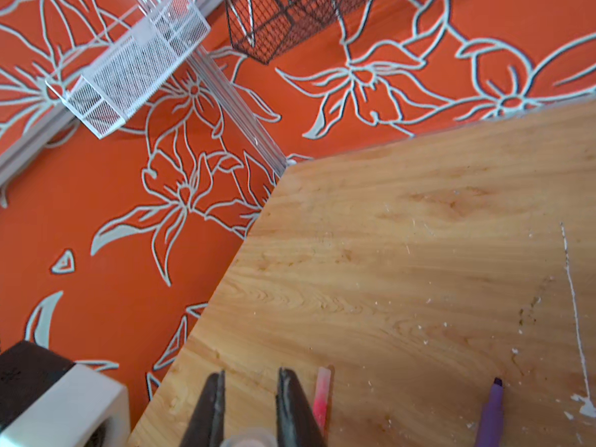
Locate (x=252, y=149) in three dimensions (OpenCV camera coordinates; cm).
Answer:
(-12.2, -18.0, 85.5)

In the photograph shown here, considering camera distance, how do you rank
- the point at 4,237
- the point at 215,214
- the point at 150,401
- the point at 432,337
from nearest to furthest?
the point at 432,337, the point at 4,237, the point at 150,401, the point at 215,214

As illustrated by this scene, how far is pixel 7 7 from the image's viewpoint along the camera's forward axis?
47.7 cm

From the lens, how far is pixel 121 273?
2.003 ft

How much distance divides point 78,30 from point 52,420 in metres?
0.69

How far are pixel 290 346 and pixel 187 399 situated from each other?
202 millimetres

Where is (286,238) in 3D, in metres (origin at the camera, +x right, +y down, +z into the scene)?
(-0.027, 0.026, 0.673)

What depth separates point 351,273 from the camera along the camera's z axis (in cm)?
52.2

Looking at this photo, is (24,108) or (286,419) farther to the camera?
(24,108)

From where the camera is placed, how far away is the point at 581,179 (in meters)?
0.42

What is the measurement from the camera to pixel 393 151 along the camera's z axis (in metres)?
0.65

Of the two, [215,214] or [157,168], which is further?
[215,214]

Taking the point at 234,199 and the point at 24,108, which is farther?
the point at 234,199

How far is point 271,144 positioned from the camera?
0.86m

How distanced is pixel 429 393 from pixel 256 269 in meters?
0.37

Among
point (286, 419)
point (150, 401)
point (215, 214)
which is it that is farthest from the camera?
point (215, 214)

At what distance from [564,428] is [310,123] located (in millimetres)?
611

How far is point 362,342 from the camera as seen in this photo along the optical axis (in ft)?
1.45

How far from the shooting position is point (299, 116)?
76.3 cm

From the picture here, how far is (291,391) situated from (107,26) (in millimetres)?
742

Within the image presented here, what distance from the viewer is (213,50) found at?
0.72 m

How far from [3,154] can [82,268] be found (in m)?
0.21

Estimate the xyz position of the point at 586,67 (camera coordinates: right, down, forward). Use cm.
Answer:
(37.3, -19.2, 48.6)
